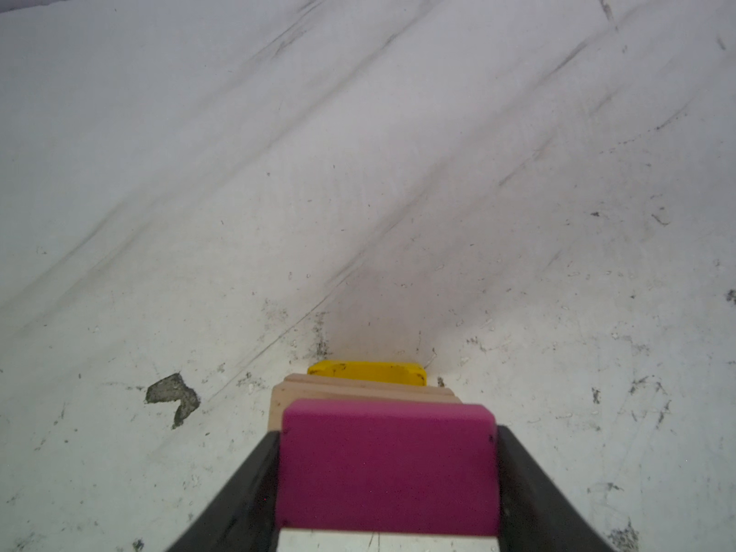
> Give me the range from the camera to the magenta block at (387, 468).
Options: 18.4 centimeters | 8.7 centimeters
8.7 centimeters
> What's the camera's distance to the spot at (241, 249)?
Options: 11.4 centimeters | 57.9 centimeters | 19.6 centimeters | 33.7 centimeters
19.6 centimeters
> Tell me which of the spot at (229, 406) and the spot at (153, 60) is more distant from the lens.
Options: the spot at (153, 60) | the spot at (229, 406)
the spot at (153, 60)
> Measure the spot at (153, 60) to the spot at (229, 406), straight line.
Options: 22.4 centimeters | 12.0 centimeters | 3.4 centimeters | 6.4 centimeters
22.4 centimeters
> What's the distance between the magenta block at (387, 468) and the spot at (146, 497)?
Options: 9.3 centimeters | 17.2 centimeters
17.2 centimeters
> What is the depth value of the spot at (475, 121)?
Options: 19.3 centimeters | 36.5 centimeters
19.3 centimeters
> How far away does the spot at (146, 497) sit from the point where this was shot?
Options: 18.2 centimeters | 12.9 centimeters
18.2 centimeters
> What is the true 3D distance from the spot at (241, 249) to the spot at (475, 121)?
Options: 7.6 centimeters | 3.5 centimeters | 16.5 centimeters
16.5 centimeters
